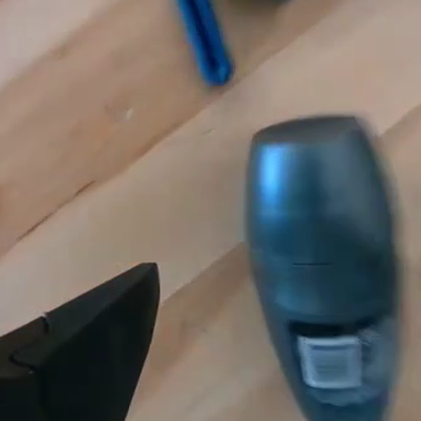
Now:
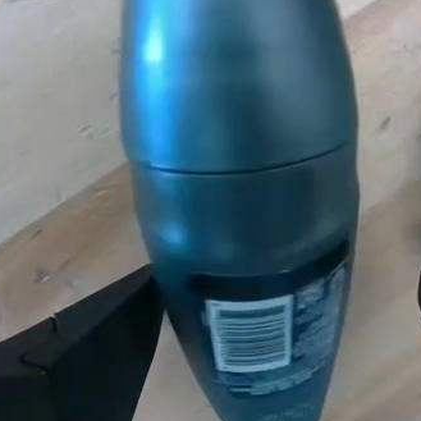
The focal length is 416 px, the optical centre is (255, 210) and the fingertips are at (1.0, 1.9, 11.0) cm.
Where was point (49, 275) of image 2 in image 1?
[190, 324]
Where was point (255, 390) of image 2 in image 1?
[336, 402]
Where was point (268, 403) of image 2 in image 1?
[345, 412]
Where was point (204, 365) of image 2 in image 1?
[297, 382]
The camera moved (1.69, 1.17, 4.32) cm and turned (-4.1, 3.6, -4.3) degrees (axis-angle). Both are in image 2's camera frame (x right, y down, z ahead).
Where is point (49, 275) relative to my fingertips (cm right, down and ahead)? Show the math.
Match in image 1: (190, 324)
Lens distortion: small
With the camera's turn undone = (190, 324) rotated by (4.1, -3.6, 4.3) degrees = (157, 288)
Shift in x = 157 − 49 = 108 px
Pixels from centre = 157 − 255 = -98 px
Depth = (focal length × move right − pixels from centre × move ahead) ÷ shift = (416 × 1.69 − (-98) × 4.32) ÷ 108 = (703.04 − (-423.36)) ÷ 108 = 1126.4 ÷ 108 = 10.4 cm
Right of the camera = (x − centre x) × depth ÷ focal length = (49 − 255) × 10.4 ÷ 416 = -5.2 cm
Down from the camera = (y − centre y) × depth ÷ focal length = (275 − 210) × 10.4 ÷ 416 = 1.6 cm
Offset = (right, down, depth) − fingertips = (-5.2, 1.6, 10.4) − (1.0, 1.9, 11.0) = (-6.2, -0.3, -0.6) cm
Is that point where the fingertips would close? no
